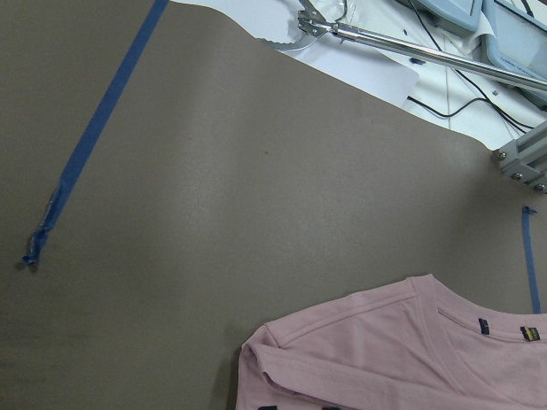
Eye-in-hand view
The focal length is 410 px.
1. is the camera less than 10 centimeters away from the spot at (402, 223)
No.
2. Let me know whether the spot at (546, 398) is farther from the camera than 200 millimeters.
Yes.
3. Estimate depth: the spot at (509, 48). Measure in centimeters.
75.8
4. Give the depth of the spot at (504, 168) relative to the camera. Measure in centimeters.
42.8
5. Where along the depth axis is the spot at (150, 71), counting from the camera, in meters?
0.321
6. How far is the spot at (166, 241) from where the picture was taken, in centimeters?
26.7
